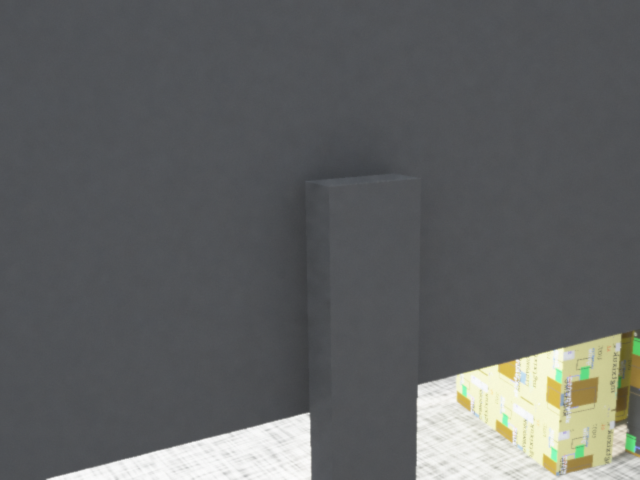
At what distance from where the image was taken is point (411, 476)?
0.417m

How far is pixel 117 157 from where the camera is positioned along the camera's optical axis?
1.087 feet

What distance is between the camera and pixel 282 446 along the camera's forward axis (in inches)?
26.74

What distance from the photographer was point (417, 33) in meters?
0.397

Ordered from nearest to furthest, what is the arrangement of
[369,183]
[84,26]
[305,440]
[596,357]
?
[84,26], [369,183], [596,357], [305,440]

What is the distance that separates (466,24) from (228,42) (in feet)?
0.471

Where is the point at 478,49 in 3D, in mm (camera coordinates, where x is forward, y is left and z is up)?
(418, -90, 109)

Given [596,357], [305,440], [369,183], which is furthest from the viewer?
[305,440]

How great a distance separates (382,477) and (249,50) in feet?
0.784

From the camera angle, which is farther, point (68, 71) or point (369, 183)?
point (369, 183)

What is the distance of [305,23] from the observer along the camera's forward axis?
36.4cm

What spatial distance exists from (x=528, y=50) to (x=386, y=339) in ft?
0.635

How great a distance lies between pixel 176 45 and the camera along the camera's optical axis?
0.335 m

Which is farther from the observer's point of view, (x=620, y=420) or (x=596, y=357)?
(x=620, y=420)

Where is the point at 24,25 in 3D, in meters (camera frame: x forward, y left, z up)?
(0.303, 0.122, 0.089)

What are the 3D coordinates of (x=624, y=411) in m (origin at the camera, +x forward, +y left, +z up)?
(0.709, -0.294, -0.166)

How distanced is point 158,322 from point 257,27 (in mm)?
150

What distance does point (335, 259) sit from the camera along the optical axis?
1.200ft

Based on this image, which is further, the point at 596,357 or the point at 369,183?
the point at 596,357

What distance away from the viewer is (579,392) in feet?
2.006

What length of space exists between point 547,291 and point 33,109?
0.332m

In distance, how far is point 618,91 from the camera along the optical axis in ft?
1.572

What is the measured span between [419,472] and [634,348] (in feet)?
0.709
